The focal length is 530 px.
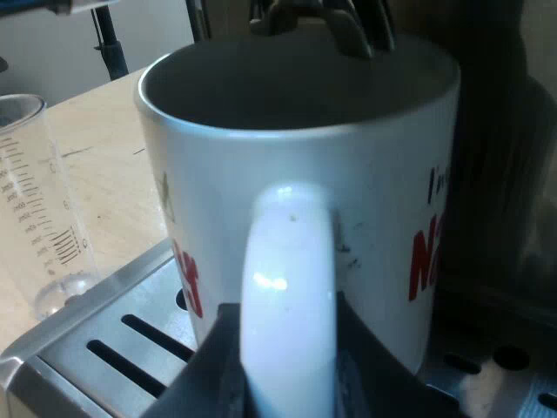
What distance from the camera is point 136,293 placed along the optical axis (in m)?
0.212

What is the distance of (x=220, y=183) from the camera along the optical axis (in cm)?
12.3

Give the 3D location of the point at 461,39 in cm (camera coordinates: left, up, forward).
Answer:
(-5.0, 5.1, 15.4)

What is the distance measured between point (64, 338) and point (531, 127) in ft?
0.565

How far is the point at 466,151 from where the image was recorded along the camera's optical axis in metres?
0.172

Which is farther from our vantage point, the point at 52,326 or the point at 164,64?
the point at 52,326

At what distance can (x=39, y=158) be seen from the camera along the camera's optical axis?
0.834 ft

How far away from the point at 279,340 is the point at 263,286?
1.0 cm

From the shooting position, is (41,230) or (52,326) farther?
(41,230)

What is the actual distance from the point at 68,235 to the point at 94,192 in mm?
120

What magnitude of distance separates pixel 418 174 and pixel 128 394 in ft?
0.377

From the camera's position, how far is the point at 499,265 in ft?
0.620

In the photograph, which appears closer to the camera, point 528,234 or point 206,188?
point 206,188

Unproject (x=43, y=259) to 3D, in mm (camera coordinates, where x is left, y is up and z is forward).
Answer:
(127, -21, 281)

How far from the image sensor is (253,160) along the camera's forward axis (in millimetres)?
119

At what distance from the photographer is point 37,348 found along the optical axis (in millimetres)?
194

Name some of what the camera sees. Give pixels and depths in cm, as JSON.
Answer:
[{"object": "handle", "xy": [288, 288], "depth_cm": 9.3}]

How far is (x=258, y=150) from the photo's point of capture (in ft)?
0.386
